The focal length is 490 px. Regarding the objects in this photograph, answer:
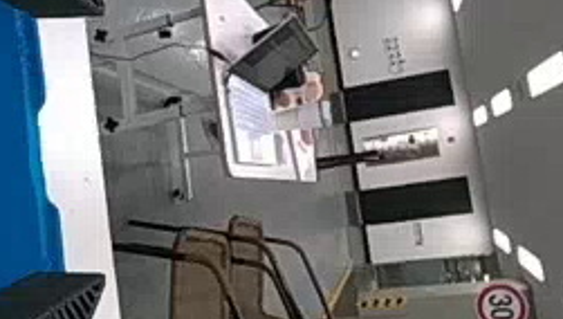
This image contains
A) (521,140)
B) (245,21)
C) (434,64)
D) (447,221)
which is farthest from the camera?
(447,221)

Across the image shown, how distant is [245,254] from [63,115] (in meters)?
1.396

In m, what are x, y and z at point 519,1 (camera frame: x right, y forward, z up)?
(2.656, 5.368, 1.774)

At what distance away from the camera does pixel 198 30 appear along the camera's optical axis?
314.7 cm

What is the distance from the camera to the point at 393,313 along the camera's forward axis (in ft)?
26.062

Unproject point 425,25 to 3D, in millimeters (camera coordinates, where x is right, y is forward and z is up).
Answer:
(2358, 7939, 2205)

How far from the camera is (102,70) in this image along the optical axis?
198.2 cm

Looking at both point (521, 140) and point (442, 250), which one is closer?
point (521, 140)

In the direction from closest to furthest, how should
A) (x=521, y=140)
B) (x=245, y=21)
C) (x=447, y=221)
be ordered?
(x=245, y=21)
(x=521, y=140)
(x=447, y=221)

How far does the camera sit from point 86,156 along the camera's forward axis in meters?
0.566

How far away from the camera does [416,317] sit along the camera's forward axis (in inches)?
308.29

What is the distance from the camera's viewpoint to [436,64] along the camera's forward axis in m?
8.088

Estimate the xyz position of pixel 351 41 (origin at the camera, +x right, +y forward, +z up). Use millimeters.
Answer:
(1172, 8187, 2002)

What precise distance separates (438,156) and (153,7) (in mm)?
7025

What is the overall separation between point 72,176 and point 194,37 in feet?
8.683

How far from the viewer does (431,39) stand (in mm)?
7975

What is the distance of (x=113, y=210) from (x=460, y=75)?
24.407 ft

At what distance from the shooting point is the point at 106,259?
1.889 feet

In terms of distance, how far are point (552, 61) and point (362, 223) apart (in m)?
5.179

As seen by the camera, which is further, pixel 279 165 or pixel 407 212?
pixel 407 212

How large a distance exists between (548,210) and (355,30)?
4109 mm

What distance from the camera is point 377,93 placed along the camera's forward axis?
844.0cm
